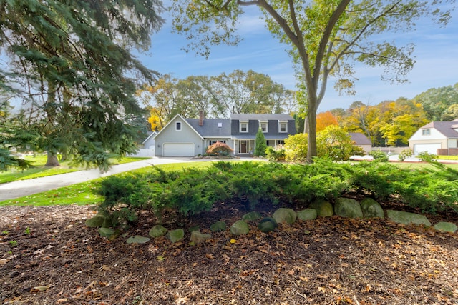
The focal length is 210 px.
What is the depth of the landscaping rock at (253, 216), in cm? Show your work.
Edges: (241, 217), (261, 215)
True size ≈ 29.7 cm
Size in the image = √((261 − 241)² + (217 − 215)²) = 20 px
Depth = focal length × true size / size in the image = 210 × 29.7 / 20 = 311.9 cm
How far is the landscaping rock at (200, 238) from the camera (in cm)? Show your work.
Edges: (190, 234), (211, 238)
True size ≈ 26.7 cm
Size in the image = √((211 − 190)² + (238 − 234)²) = 21 px
Depth = focal length × true size / size in the image = 210 × 26.7 / 21 = 267.0 cm
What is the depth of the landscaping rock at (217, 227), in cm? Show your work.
Edges: (210, 229), (226, 224)
True size ≈ 23.1 cm
Size in the image = √((226 − 210)² + (229 − 224)²) = 17 px
Depth = focal length × true size / size in the image = 210 × 23.1 / 17 = 285.4 cm
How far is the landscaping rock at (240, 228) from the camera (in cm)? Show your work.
Edges: (229, 228), (249, 228)
True size ≈ 26.9 cm
Size in the image = 249 − 229 = 20 px
Depth = focal length × true size / size in the image = 210 × 26.9 / 20 = 282.4 cm
